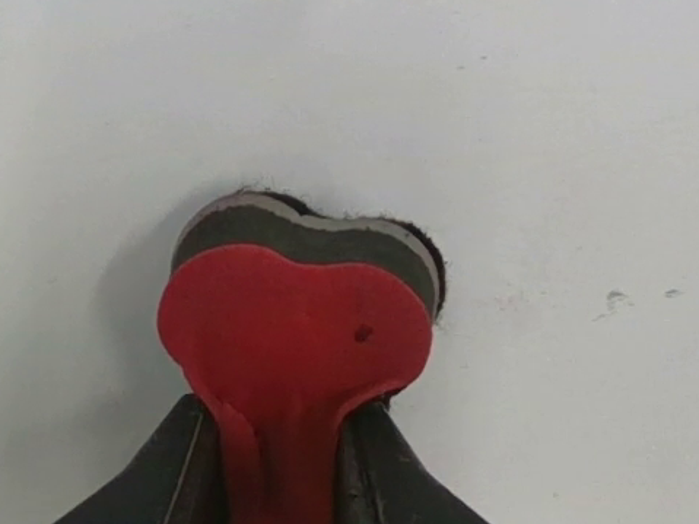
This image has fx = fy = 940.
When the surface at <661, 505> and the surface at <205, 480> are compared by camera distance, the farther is the surface at <661, 505>.
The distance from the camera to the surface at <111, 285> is 14 cm.
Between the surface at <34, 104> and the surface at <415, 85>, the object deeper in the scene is the surface at <415, 85>.
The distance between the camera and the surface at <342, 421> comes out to 13 cm.
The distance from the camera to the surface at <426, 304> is 13 cm.
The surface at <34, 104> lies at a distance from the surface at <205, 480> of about 6 cm.
